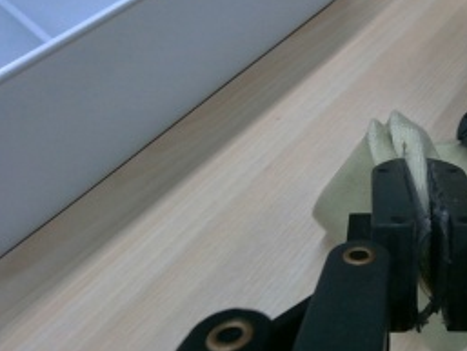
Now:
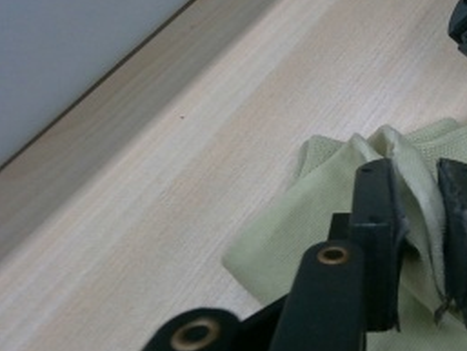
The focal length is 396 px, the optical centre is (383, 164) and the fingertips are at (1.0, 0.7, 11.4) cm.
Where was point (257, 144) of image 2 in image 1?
[333, 140]
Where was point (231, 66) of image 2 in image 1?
[314, 85]
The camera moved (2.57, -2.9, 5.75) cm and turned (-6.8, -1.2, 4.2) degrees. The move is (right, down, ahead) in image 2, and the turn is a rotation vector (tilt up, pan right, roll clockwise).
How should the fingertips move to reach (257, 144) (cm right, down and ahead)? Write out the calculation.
Same point in image 1: (333, 140)
Lens distortion: small
Without the rotation = (333, 140) rotated by (6.8, 1.2, -4.2) degrees = (337, 96)
Disparity in x = 337 − 257 = 80 px
Pixels from centre = 337 − 383 = -46 px
Depth = (focal length × move right − pixels from centre × move ahead) / disparity = (396 × 2.57 − (-46) × 5.75) / 80 = (1017.72 − (-264.5)) / 80 = 1282.22 / 80 = 16.0 cm
Right of the camera = (x − centre x) × depth / focal length = (257 − 383) × 16.0 / 396 = -5.1 cm
Down from the camera = (y − centre y) × depth / focal length = (144 − 164) × 16.0 / 396 = -0.8 cm
Offset = (right, down, depth) − fingertips = (-5.1, -0.8, 16.0) − (1.0, 0.7, 11.4) = (-6.1, -1.5, 4.6) cm
Is that point where the fingertips would close? no
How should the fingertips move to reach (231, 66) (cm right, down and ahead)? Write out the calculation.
Same point in image 1: (314, 85)
Lens distortion: small
Without the rotation = (314, 85) rotated by (6.8, 1.2, -4.2) degrees = (313, 40)
Disparity in x = 313 − 231 = 82 px
Pixels from centre = 313 − 383 = -70 px
Depth = (focal length × move right − pixels from centre × move ahead) / disparity = (396 × 2.57 − (-70) × 5.75) / 82 = (1017.72 − (-402.5)) / 82 = 1420.22 / 82 = 17.3 cm
Right of the camera = (x − centre x) × depth / focal length = (231 − 383) × 17.3 / 396 = -6.6 cm
Down from the camera = (y − centre y) × depth / focal length = (66 − 164) × 17.3 / 396 = -4.3 cm
Offset = (right, down, depth) − fingertips = (-6.6, -4.3, 17.3) − (1.0, 0.7, 11.4) = (-7.6, -5.0, 5.9) cm
Is that point where the fingertips would close? no
